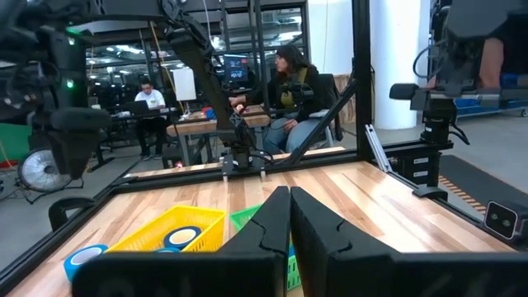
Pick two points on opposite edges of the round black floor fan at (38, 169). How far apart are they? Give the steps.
Physical span ≈ 49.2 cm
Endpoints: (28, 155), (53, 190)
Span in pixels = √((53 − 28)² + (190 − 155)²) = 43 px
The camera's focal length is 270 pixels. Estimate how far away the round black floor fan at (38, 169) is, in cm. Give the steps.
Distance = focal length × physical span ÷ span in pixels = 270 × 49.2 ÷ 43 = 308.9 cm
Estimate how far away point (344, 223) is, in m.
0.072
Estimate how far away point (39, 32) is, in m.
0.349
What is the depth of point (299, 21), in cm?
421.0
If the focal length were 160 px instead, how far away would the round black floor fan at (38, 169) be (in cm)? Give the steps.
Distance = focal length × physical span ÷ span in pixels = 160 × 49.2 ÷ 43 = 183.1 cm
